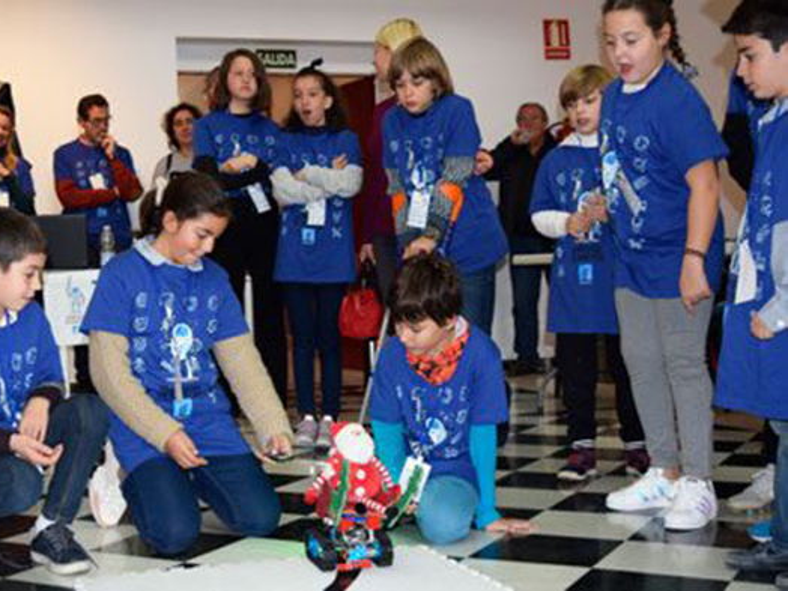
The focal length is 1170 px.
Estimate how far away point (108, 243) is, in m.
4.816
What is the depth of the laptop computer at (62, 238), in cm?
443.8
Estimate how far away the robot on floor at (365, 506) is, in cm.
227.0
